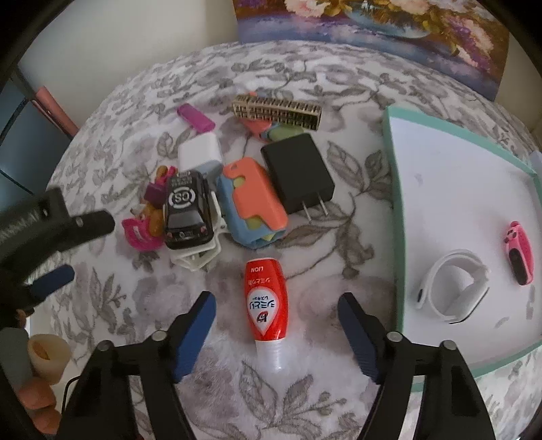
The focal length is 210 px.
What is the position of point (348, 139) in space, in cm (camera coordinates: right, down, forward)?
(7.1, -9.5, 17.5)

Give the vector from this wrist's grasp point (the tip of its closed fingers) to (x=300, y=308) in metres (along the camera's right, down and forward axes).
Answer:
(0.016, 0.011, 0.008)

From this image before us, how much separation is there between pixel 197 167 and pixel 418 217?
18.8 centimetres

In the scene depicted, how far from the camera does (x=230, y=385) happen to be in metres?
0.124

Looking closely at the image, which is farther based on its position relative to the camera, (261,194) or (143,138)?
(143,138)

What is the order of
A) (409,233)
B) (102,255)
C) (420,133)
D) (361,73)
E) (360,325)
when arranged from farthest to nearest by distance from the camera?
1. (361,73)
2. (102,255)
3. (420,133)
4. (409,233)
5. (360,325)

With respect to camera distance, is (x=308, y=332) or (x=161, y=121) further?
(x=161, y=121)

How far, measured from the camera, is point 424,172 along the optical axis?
0.150 metres

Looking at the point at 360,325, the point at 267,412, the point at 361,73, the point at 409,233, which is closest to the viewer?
the point at 360,325

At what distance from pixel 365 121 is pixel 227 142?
148mm

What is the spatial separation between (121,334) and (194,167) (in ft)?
0.576

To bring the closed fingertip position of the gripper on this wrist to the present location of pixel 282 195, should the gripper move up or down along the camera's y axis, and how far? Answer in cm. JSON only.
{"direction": "up", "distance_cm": 6.6}

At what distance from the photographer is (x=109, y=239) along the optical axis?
18.5 centimetres

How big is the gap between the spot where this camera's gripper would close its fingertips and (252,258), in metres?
0.037

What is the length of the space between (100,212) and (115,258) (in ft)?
0.312

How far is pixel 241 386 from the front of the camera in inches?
4.86

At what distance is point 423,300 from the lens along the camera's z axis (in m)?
0.110

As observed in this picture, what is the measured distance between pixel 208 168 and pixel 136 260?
0.371ft

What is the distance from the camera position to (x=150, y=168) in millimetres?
206

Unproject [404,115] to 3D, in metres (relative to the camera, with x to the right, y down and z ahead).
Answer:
(0.127, -0.121, 0.148)

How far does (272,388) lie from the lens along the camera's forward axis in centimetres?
12.0

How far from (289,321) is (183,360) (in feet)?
0.277

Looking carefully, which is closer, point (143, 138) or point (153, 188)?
point (153, 188)

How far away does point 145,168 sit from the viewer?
0.209m

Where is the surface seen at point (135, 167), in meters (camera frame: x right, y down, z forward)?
(-0.179, -0.091, 0.213)

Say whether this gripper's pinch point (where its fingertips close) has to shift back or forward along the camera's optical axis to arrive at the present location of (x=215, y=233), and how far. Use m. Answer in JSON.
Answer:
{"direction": "forward", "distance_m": 0.021}

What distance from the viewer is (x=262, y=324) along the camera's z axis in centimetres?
12.0
